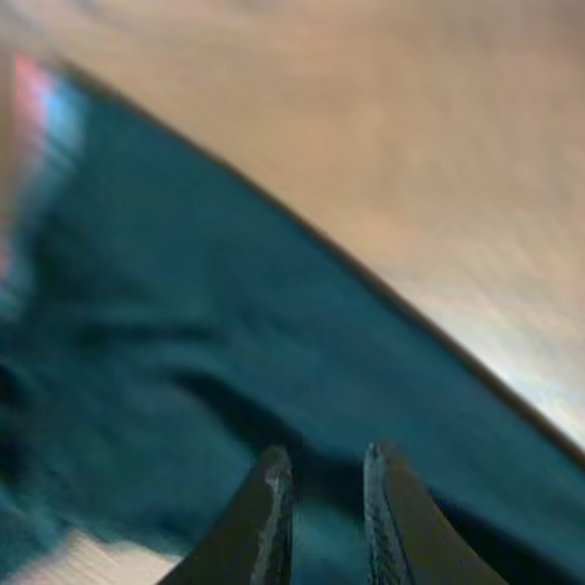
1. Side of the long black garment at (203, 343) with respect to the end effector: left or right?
left
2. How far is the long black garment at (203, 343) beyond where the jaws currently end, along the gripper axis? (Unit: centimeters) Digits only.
18.0
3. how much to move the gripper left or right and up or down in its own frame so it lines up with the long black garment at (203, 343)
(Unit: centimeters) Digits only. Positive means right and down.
-6.7, 7.6
